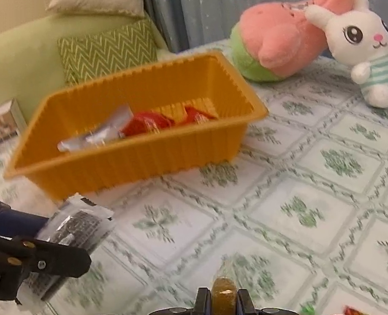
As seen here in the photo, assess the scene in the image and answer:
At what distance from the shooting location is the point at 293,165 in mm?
324

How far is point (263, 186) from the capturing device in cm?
30.5

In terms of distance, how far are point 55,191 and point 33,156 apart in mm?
57

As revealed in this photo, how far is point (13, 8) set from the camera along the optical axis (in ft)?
4.000

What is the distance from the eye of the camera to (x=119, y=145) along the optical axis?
283mm

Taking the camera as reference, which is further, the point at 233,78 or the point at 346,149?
the point at 233,78

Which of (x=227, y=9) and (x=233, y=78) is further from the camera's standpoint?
(x=227, y=9)

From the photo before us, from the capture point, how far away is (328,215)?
26.3 cm

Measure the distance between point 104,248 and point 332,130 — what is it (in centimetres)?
29.8

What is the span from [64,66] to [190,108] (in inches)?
42.33

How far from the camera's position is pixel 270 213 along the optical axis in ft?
0.903

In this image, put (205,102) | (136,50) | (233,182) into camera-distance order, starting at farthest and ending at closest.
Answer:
1. (136,50)
2. (205,102)
3. (233,182)

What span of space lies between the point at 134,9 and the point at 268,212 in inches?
51.40

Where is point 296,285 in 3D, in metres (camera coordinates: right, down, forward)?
(0.076, 0.094, 0.211)

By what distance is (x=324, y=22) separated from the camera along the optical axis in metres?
0.413

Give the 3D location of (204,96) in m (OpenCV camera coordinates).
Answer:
(0.015, -0.093, 0.468)

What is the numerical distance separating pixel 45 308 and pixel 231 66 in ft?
1.123

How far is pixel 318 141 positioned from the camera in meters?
0.354

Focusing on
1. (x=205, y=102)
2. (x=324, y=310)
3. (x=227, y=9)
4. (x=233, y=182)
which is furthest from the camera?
(x=227, y=9)

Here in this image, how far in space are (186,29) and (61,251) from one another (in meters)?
1.387

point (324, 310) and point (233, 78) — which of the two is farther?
point (233, 78)

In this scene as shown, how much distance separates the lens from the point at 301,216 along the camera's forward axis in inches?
10.51

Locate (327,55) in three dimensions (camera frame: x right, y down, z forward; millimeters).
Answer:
(283, -235, 628)
